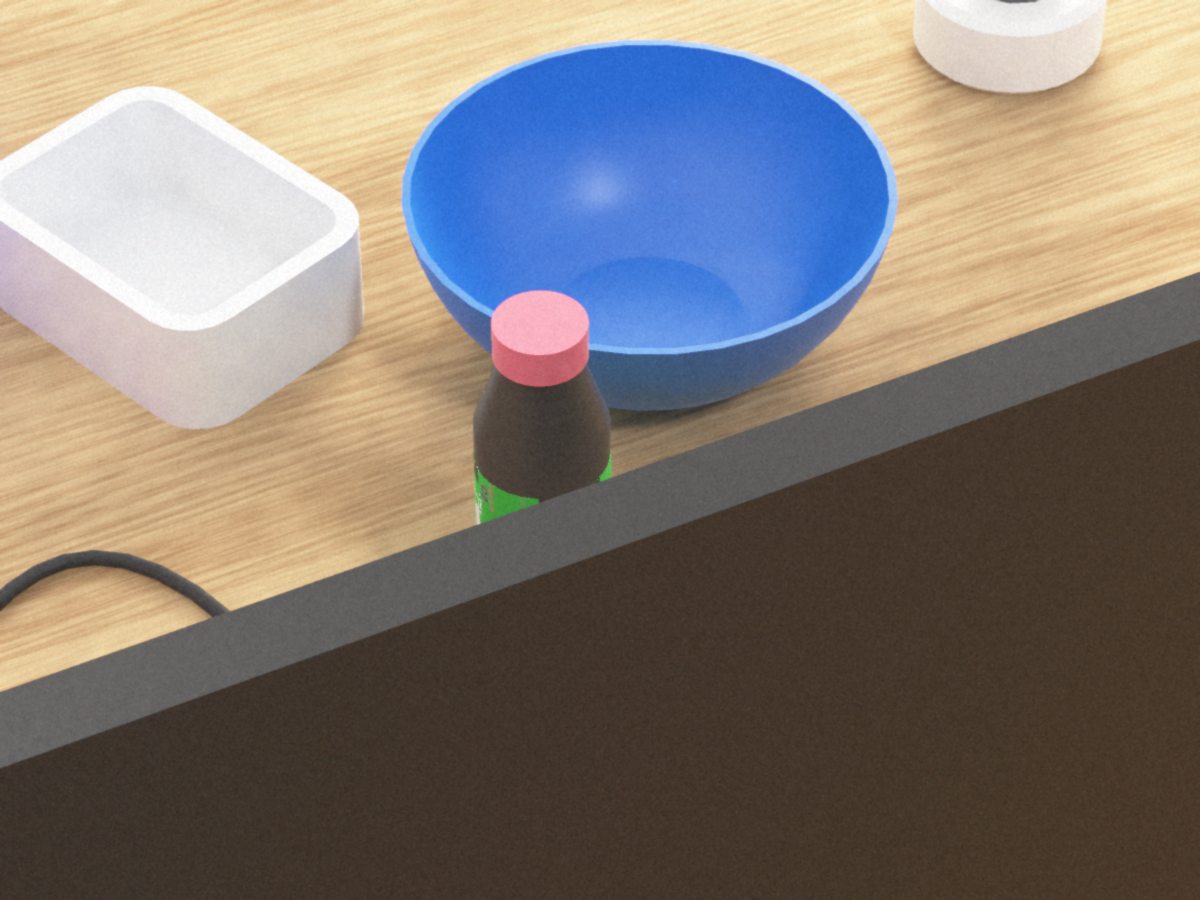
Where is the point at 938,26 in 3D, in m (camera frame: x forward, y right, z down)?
(1.447, 0.131, -0.164)

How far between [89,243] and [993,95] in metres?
0.355

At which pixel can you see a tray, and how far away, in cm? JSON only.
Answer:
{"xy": [181, 251], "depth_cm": 138.3}

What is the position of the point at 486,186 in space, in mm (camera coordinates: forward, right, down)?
(1363, -41, -96)

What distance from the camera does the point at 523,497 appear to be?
117.5 cm

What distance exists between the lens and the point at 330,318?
1.334 m

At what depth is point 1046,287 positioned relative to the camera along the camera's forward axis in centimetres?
137.1

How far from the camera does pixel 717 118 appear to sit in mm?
1380

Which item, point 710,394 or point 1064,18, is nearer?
point 710,394

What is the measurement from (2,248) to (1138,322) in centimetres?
59.0

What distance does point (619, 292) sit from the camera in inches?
53.69

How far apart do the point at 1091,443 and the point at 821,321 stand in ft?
1.365

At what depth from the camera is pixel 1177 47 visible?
147.7cm

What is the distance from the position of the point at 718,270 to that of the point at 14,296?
0.840 feet

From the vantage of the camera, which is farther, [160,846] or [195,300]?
[195,300]

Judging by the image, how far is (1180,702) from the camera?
942 millimetres

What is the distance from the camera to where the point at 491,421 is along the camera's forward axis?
45.95 inches

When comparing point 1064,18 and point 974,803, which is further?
point 1064,18
